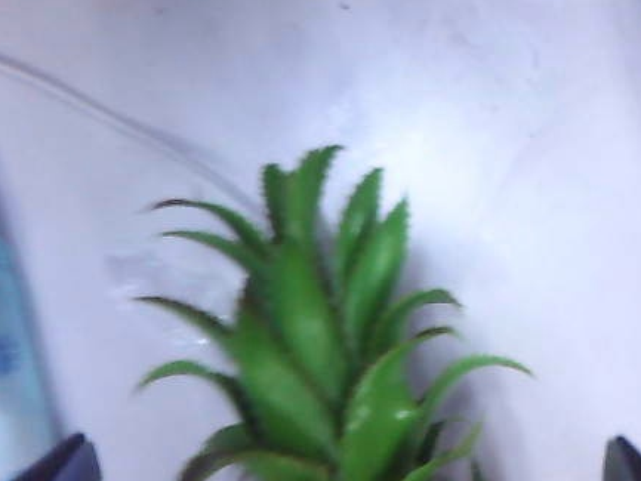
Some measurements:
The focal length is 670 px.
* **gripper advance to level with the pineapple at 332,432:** 5 cm
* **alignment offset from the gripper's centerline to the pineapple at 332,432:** 1 cm to the left; 6 cm down
